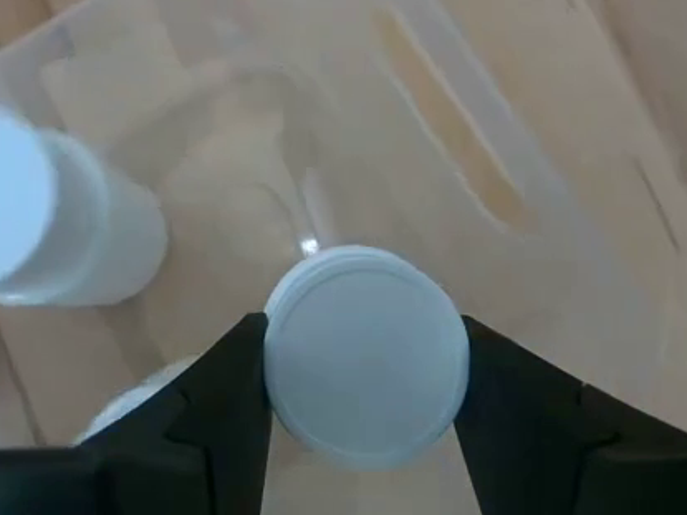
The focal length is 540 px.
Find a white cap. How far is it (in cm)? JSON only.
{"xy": [366, 336], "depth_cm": 9.2}
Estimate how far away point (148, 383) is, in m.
0.163
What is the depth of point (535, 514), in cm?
7.2
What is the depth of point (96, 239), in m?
0.123
